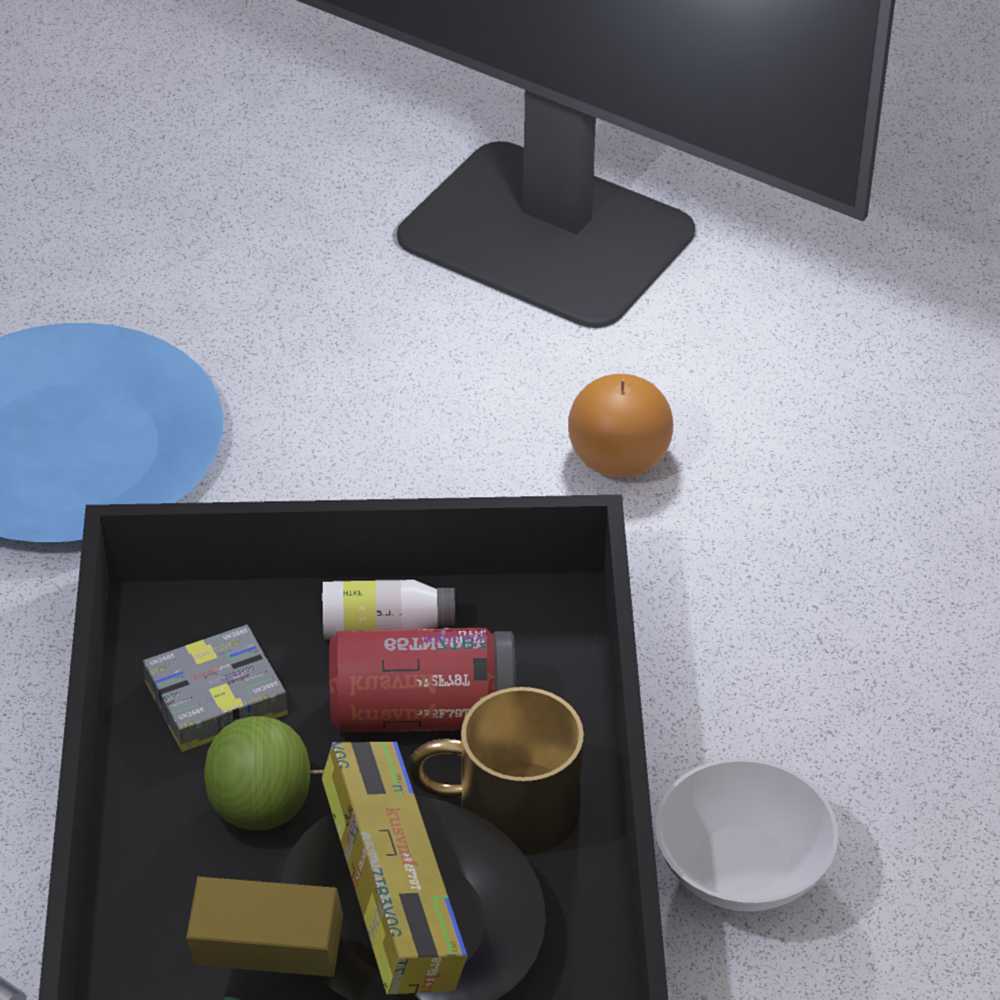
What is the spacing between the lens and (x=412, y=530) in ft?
6.978

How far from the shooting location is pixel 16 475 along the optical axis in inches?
87.95

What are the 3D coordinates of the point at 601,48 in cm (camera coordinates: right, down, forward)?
(8.1, -36.2, 227.4)

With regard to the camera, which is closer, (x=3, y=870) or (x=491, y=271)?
(x=3, y=870)

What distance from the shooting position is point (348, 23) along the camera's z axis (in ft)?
8.754

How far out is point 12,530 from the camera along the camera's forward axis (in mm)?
2170

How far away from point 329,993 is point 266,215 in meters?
0.820

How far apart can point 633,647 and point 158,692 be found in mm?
345

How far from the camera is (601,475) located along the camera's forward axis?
2245 millimetres

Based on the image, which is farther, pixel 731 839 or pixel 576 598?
pixel 576 598

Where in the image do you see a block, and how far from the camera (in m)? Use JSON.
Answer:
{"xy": [265, 926], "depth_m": 1.811}

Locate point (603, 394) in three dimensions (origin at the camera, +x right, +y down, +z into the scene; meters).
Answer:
(0.080, -0.082, 2.201)

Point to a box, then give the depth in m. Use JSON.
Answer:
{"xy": [393, 868], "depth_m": 1.847}

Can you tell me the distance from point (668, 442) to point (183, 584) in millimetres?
393

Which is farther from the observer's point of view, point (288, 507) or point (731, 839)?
point (288, 507)

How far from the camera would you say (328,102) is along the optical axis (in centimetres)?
258.2

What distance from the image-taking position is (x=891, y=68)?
262.5 cm

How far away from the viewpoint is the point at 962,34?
266.3 centimetres

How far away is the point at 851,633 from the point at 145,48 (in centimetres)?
93.9
